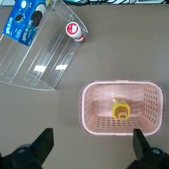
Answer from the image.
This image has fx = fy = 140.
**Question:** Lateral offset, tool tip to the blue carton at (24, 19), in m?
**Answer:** I need to move sideways to line up with the blue carton at (24, 19), and the move is 0.215 m left.

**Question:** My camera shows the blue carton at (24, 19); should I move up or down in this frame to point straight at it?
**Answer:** As shown by the wrist cam, the gripper reaches the blue carton at (24, 19) in aim by moving up.

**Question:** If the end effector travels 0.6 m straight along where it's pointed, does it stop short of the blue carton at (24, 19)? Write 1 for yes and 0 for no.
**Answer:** 0

